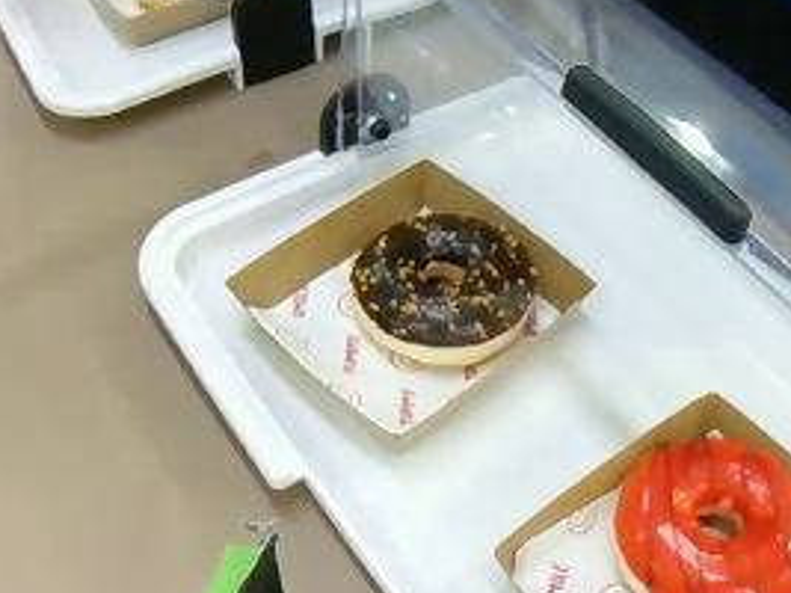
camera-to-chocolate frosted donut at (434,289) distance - 21.3 inches
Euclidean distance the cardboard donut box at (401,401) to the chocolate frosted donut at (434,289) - 2.4 inches
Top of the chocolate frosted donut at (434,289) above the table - 1.4 inches
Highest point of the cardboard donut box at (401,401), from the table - 1.2 inches
